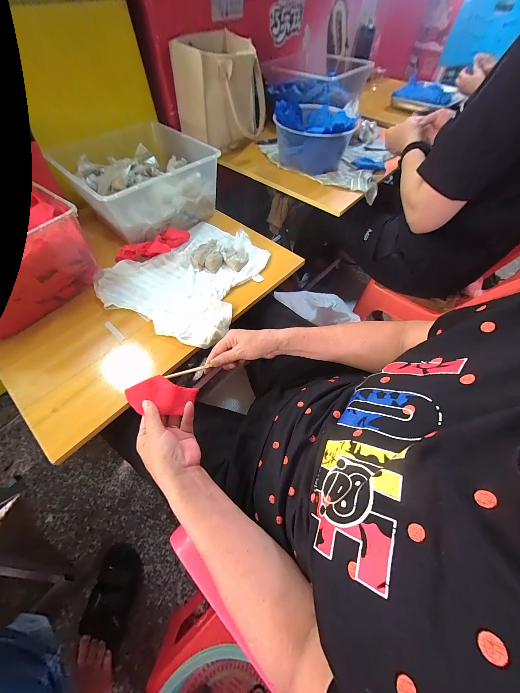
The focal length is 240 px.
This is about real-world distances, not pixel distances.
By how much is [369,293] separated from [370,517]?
779 mm

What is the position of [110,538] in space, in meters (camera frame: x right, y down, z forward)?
(-0.427, 0.550, 0.695)

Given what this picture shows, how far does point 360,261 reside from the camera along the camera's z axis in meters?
0.76

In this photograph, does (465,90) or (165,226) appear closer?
(165,226)

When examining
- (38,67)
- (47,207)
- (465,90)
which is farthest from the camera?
(465,90)

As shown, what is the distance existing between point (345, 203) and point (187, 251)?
430 mm

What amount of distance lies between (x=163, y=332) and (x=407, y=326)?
0.42 metres

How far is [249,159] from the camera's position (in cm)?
75.1

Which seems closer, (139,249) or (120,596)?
(139,249)

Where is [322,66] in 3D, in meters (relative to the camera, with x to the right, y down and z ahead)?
(0.294, -1.309, 1.137)

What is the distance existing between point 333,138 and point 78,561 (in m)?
1.32

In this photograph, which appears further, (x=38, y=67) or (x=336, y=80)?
(x=336, y=80)

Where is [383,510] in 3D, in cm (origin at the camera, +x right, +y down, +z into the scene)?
(8.6, 11.4, 17.0)

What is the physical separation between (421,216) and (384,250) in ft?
0.47

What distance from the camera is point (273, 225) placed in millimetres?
911

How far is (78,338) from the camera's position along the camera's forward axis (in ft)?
1.54

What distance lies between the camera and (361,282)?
1.19 metres

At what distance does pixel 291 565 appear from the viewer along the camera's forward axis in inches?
10.73

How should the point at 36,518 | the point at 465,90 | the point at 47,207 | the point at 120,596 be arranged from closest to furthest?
the point at 47,207
the point at 120,596
the point at 36,518
the point at 465,90

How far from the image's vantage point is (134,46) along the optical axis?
1.981 ft

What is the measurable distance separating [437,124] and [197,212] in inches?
27.89

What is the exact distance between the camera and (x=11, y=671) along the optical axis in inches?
12.80

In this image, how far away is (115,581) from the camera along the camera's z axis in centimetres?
63.3
